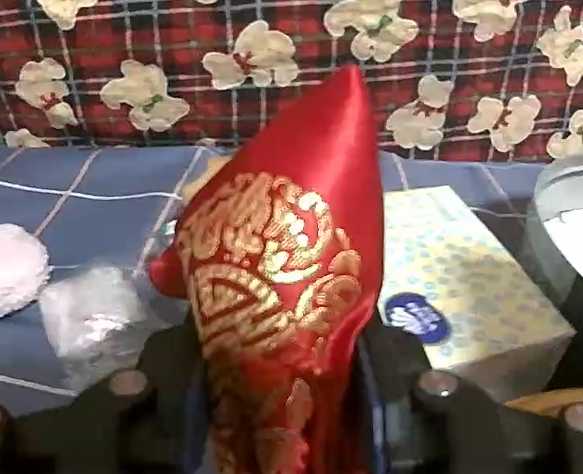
(1) I'm checking: the red satin pouch near x=289, y=262 further than 4 centimeters from the camera?
Solution: Yes.
(2) distance from the tissue pack near x=456, y=285 to the red satin pouch near x=289, y=262, in cm? Answer in a sentence.
Solution: The estimated distance from the red satin pouch near x=289, y=262 to the tissue pack near x=456, y=285 is 13.1 centimeters.
(3) Estimate the distance between the camera and pixel x=490, y=417. Report lengths in cm. Answer in a sentence.
Solution: The photo places pixel x=490, y=417 at a depth of 7.2 centimeters.
(4) From where this photo was taken, how far away is the tissue pack near x=456, y=285, in cm? Answer in a sentence.
Solution: The tissue pack near x=456, y=285 appears at a camera distance of 19.9 centimeters.
(5) How far back from the lens is pixel x=298, y=132, in cm? Answer in a sentence.
Solution: In camera coordinates, pixel x=298, y=132 has a depth of 9.7 centimeters.
(6) Is pixel x=376, y=40 more than 90 centimeters from where the picture was taken?
Solution: No.
